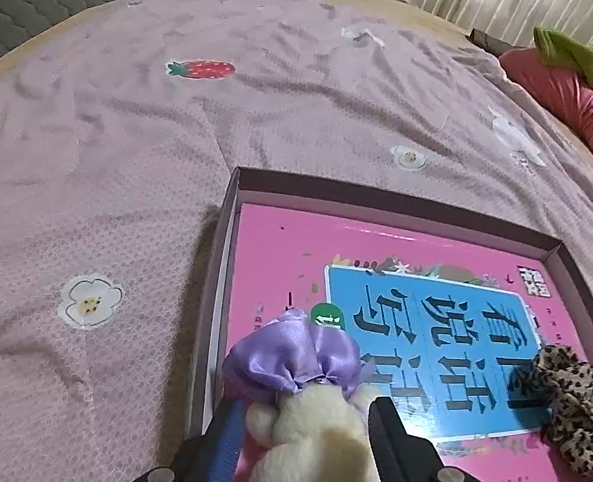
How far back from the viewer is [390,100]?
41.5cm

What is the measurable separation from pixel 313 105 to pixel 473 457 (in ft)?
1.11

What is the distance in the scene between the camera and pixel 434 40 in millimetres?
770

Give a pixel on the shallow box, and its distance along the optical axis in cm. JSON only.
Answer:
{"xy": [396, 201], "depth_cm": 26.4}

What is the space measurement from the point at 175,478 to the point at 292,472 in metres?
0.05

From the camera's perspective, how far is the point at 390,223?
272mm

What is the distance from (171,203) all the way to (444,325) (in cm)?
19.7

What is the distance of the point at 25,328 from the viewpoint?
14.9cm

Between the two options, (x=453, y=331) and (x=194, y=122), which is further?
(x=194, y=122)

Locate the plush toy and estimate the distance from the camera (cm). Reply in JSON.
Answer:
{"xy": [313, 468], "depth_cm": 10.7}

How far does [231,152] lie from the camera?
11.35 inches

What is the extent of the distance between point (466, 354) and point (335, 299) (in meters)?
0.09

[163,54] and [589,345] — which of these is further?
[163,54]

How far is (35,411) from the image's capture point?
13.1 centimetres

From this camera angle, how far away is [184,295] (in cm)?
19.4

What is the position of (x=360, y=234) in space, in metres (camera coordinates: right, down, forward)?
(0.046, -0.005, 0.260)

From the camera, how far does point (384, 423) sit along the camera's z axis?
8.9 cm

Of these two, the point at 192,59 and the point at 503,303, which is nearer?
the point at 503,303

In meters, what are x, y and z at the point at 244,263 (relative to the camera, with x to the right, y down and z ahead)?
(-0.031, 0.013, 0.219)
